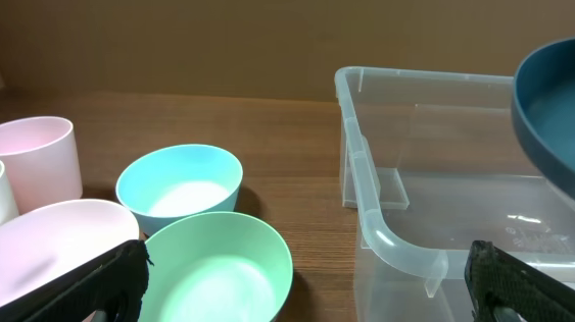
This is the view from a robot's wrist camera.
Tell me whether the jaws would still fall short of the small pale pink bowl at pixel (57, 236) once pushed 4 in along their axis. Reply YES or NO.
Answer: YES
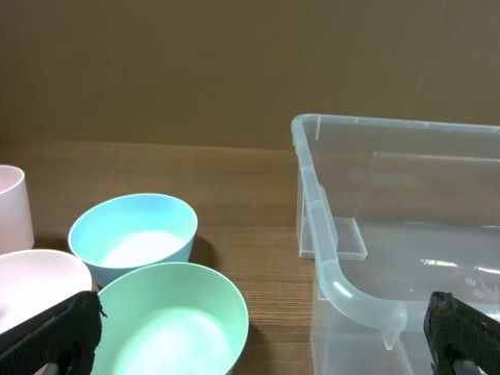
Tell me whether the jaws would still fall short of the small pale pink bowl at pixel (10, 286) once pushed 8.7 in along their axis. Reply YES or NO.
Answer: NO
